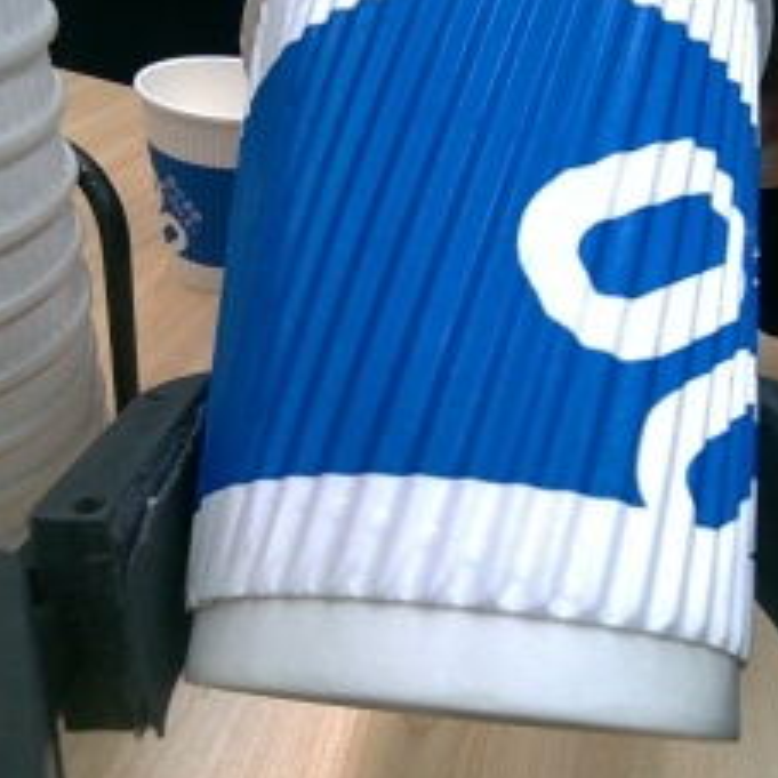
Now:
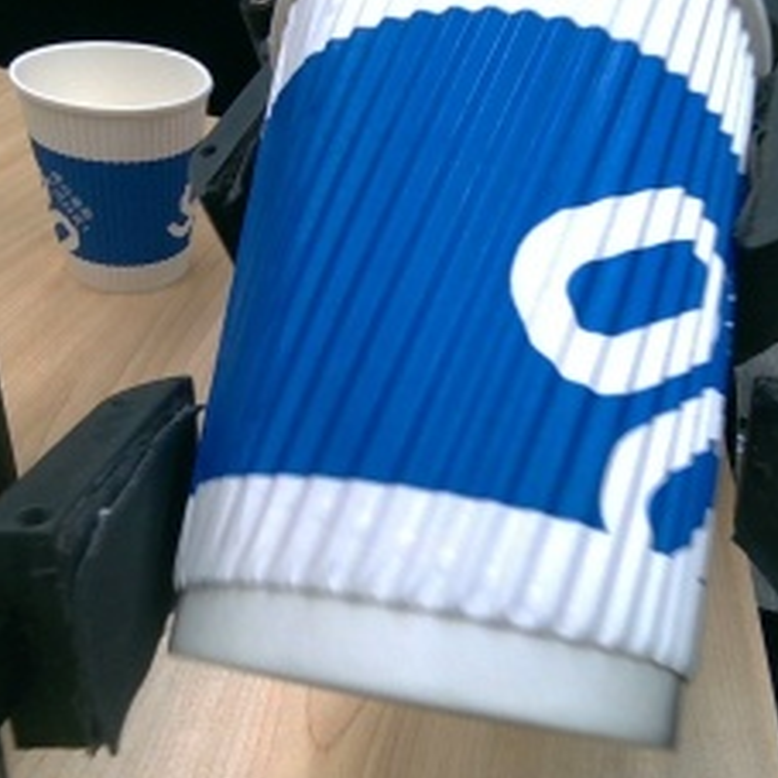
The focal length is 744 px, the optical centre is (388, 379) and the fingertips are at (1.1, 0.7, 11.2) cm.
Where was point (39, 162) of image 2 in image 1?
[155, 167]
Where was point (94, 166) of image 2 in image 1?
[208, 171]
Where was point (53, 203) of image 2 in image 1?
[165, 207]
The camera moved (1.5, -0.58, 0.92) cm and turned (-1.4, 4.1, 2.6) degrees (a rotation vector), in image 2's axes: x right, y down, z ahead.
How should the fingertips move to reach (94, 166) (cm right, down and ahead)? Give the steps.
Same point in image 1: (208, 171)
Lens distortion: small
With the camera's turn undone = (208, 171) rotated by (1.4, -4.1, -2.6) degrees = (139, 157)
Shift in x = 139 - 94 = 45 px
Pixels from centre = 139 - 388 = -249 px
Depth = (focal length * move right - pixels from centre * move ahead) / shift = (744 * 1.5 - (-249) * 0.92) / 45 = (1116 - (-229.08)) / 45 = 1345.08 / 45 = 29.9 cm
Right of the camera = (x - centre x) * depth / focal length = (94 - 388) * 29.9 / 744 = -11.8 cm
Down from the camera = (y - centre y) * depth / focal length = (166 - 379) * 29.9 / 744 = -8.6 cm
From the fingertips = (right, down, depth) - fingertips = (-11.8, -8.6, 29.9) - (1.1, 0.7, 11.2) = (-12.9, -9.3, 18.7) cm
Between the fingers? no
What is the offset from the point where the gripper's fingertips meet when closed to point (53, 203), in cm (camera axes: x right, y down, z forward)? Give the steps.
Same point in image 1: (165, 207)
Lens distortion: small
With the camera's turn undone = (165, 207) rotated by (1.4, -4.1, -2.6) degrees = (96, 195)
Shift in x = 96 - 53 = 43 px
Pixels from centre = 96 - 388 = -292 px
Depth = (focal length * move right - pixels from centre * move ahead) / shift = (744 * 1.5 - (-292) * 0.92) / 43 = (1116 - (-268.64)) / 43 = 1384.64 / 43 = 32.2 cm
Right of the camera: about -14.7 cm
Down from the camera: about -7.7 cm
From the fingertips = (right, down, depth) - fingertips = (-14.7, -7.7, 32.2) - (1.1, 0.7, 11.2) = (-15.8, -8.4, 21.0) cm
Between the fingers? no
